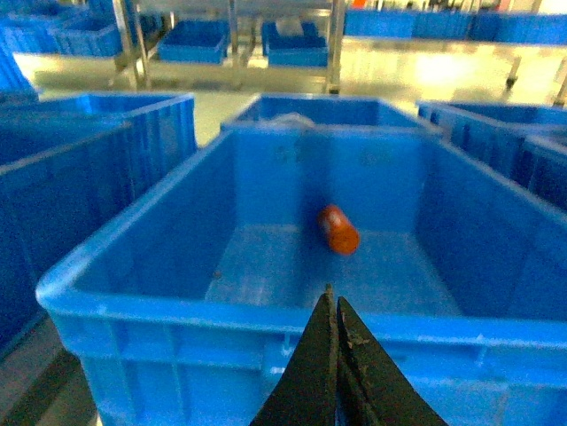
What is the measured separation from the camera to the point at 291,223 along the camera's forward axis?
1.884ft

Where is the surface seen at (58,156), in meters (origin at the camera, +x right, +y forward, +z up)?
(-0.261, 0.399, 0.073)

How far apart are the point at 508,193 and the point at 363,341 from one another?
12.35 inches

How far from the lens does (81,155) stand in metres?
0.444

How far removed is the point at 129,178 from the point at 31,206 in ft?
0.737

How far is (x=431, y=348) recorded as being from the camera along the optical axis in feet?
0.523

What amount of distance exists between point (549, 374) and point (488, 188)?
0.239 metres

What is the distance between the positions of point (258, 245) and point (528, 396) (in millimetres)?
397

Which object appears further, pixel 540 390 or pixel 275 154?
pixel 275 154

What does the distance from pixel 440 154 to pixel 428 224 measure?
0.098 m

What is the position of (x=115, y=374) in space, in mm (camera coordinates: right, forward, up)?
(-91, 184, -80)

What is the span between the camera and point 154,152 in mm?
724

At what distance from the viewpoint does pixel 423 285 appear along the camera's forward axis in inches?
17.94

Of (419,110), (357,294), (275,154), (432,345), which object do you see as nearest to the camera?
(432,345)

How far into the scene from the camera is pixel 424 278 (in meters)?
0.470

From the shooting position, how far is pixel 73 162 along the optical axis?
16.84 inches

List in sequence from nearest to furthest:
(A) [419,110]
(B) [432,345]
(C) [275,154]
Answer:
(B) [432,345]
(C) [275,154]
(A) [419,110]

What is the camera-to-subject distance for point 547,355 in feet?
0.522

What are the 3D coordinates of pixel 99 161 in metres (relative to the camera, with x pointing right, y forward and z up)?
(-0.262, 0.487, 0.083)

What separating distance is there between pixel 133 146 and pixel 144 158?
1.98 inches

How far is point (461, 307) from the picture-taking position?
40.1 cm

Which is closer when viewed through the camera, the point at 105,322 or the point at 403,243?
the point at 105,322

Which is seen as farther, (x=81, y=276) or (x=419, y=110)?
(x=419, y=110)
